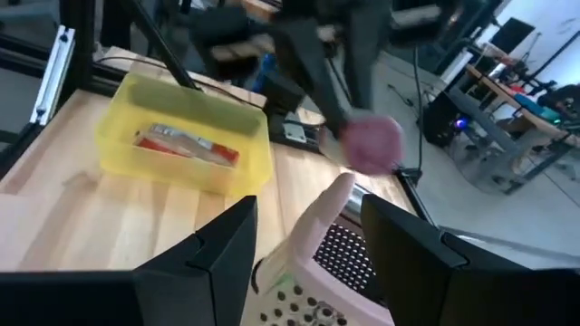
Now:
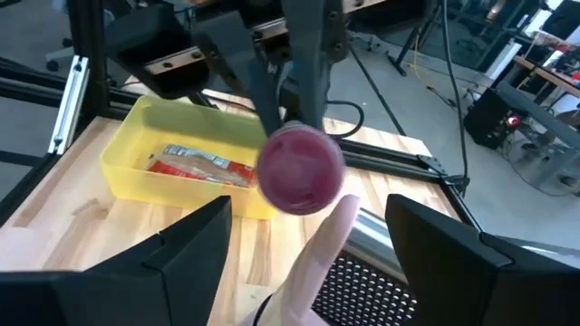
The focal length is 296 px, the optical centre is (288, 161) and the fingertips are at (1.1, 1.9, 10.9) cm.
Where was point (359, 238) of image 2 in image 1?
[348, 207]
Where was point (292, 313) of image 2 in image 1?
[298, 260]
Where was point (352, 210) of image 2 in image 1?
[349, 186]
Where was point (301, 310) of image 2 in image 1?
[307, 257]
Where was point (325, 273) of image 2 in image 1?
[326, 230]
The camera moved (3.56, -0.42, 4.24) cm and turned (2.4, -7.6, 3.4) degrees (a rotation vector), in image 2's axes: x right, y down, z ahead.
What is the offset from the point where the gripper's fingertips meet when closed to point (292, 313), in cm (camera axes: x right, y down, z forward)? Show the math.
Same point in image 1: (298, 260)
Lens distortion: small
With the camera's turn undone = (298, 260) rotated by (-2.4, 7.6, -3.4) degrees = (345, 274)
Shift in x = 345 - 292 = 53 px
Pixels from centre = 345 - 288 = 57 px
Depth = (focal length · move right - pixels from centre · move ahead) / shift = (296 · 3.56 - 57 · 4.24) / 53 = (1053.76 - 241.68) / 53 = 812.08 / 53 = 15.3 cm
Right of the camera = (x - centre x) · depth / focal length = (292 - 288) · 15.3 / 296 = 0.2 cm
Down from the camera = (y - centre y) · depth / focal length = (313 - 161) · 15.3 / 296 = 7.9 cm
From the fingertips = (right, down, depth) - fingertips = (0.2, 7.9, 15.3) - (1.1, 1.9, 10.9) = (-0.9, 6.0, 4.4) cm
Is that point where the fingertips would close? no
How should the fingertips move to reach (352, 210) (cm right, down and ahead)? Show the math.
Same point in image 1: (349, 186)
Lens distortion: small
With the camera's turn undone = (349, 186) rotated by (-2.4, 7.6, -3.4) degrees = (394, 195)
Shift in x = 394 - 352 = 42 px
Pixels from centre = 394 - 288 = 106 px
Depth = (focal length · move right - pixels from centre · move ahead) / shift = (296 · 3.56 - 106 · 4.24) / 42 = (1053.76 - 449.44) / 42 = 604.32 / 42 = 14.4 cm
Right of the camera = (x - centre x) · depth / focal length = (352 - 288) · 14.4 / 296 = 3.1 cm
Down from the camera = (y - centre y) · depth / focal length = (210 - 161) · 14.4 / 296 = 2.4 cm
From the fingertips = (right, down, depth) - fingertips = (3.1, 2.4, 14.4) - (1.1, 1.9, 10.9) = (2.0, 0.5, 3.5) cm
Is that point where the fingertips would close? no
